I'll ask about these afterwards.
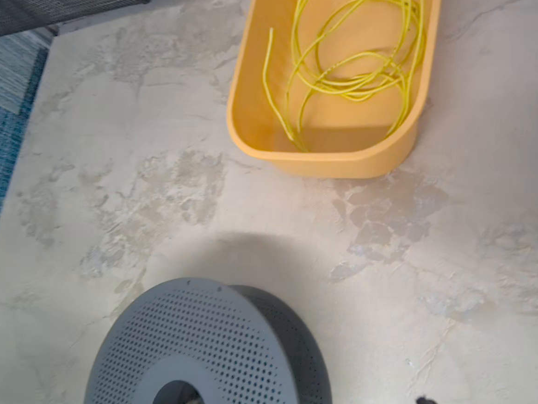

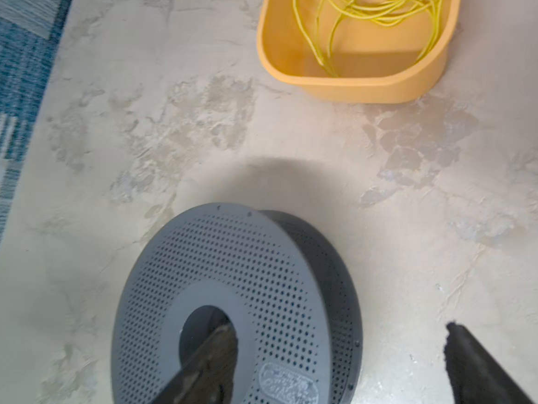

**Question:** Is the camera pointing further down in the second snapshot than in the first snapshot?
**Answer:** Yes.

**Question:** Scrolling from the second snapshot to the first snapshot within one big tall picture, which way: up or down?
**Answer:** Up.

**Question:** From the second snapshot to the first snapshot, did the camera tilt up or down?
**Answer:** Up.

